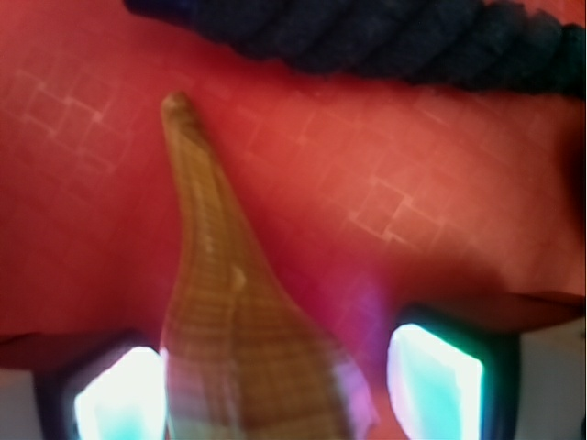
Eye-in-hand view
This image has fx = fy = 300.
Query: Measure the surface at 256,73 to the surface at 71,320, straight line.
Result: 75 mm.
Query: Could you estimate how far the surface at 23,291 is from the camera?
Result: 72 mm.
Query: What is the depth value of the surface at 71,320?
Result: 73 mm.
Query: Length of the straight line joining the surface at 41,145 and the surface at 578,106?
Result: 136 mm.
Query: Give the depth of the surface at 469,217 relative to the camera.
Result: 73 mm.
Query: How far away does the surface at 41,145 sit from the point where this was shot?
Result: 69 mm.
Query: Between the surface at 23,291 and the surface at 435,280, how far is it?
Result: 104 mm.
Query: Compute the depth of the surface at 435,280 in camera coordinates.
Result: 74 mm.
